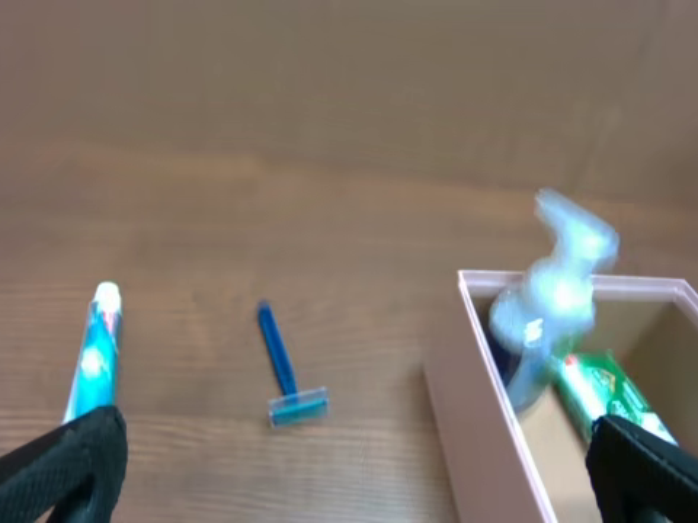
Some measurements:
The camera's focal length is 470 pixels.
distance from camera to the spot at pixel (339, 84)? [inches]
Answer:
21.8 in
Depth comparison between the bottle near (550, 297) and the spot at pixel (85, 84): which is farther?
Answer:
the spot at pixel (85, 84)
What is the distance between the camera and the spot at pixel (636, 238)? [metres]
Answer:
0.590 m
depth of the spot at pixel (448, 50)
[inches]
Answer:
20.8 in
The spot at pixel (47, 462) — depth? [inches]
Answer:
2.9 in
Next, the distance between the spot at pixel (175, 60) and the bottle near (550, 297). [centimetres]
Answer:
47.0 cm
